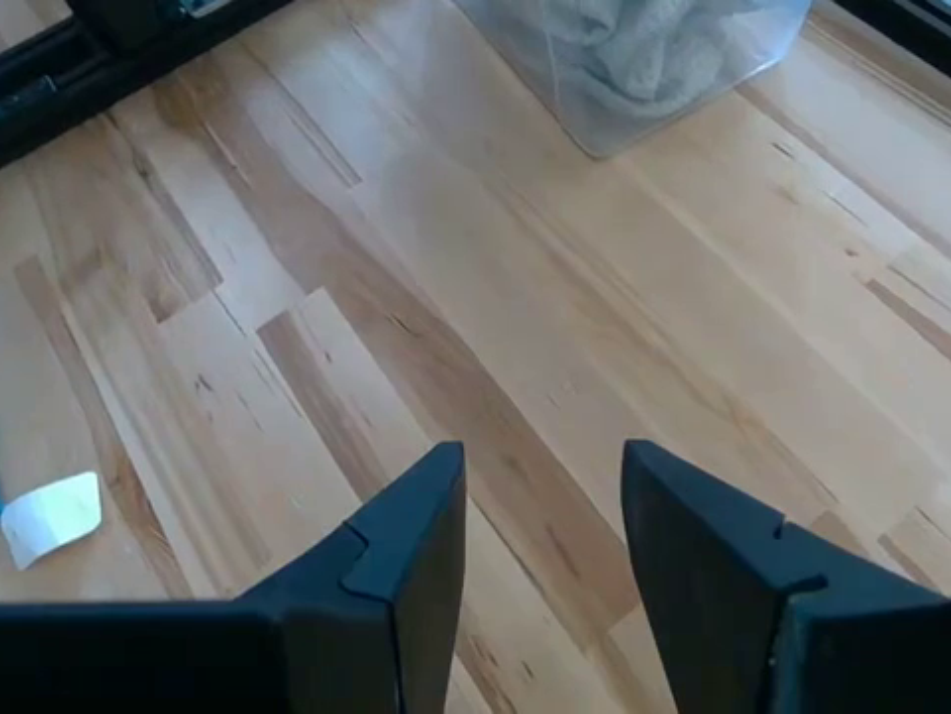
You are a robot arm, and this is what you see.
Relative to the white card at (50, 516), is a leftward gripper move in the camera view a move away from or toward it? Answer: Toward.
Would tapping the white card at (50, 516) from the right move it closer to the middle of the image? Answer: No.
